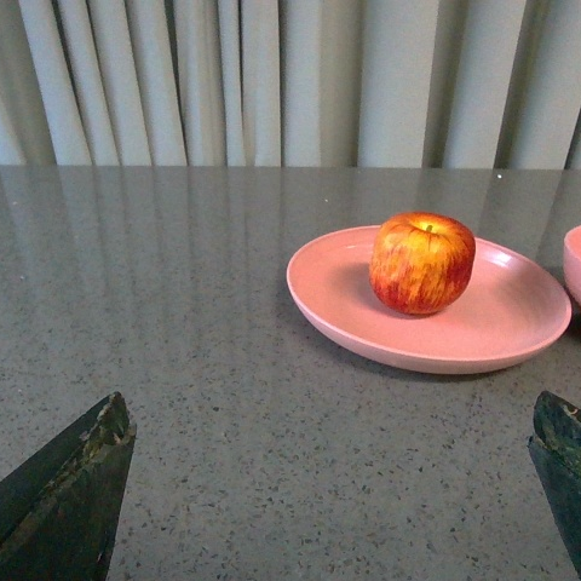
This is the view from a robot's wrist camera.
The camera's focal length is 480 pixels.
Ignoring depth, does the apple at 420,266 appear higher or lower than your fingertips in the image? higher
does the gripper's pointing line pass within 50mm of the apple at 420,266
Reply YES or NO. NO
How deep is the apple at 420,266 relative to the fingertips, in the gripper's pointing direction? 199mm
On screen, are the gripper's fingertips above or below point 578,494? above
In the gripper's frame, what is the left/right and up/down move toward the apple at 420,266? 82mm to the right, 68mm down
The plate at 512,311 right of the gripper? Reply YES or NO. YES
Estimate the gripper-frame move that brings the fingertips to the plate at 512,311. 159mm to the right, 112mm down, 216mm forward
